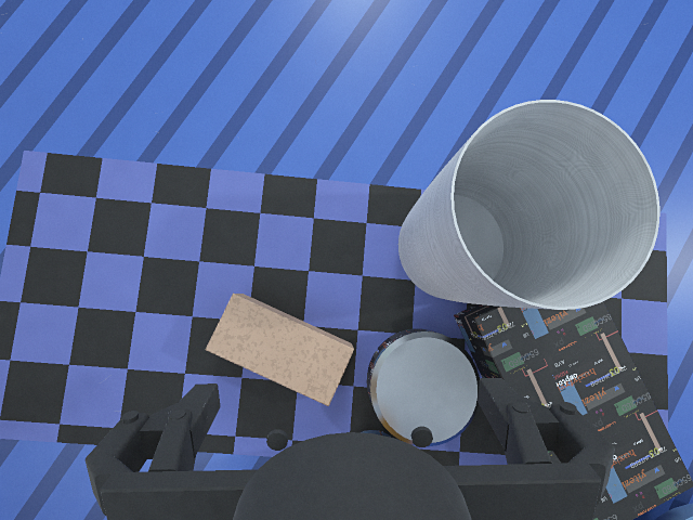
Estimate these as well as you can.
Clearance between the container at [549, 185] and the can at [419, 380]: 3 cm
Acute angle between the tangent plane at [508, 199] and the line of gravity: 3 degrees
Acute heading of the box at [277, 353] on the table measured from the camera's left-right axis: 25 degrees
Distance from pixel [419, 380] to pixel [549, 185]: 16 cm
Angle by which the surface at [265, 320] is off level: 0 degrees
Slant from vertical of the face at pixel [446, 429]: 90 degrees
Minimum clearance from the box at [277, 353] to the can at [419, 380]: 2 cm
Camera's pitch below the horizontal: 83 degrees
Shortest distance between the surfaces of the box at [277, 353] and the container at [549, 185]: 7 cm
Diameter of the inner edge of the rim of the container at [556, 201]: 10 cm
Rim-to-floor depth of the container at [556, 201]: 15 cm
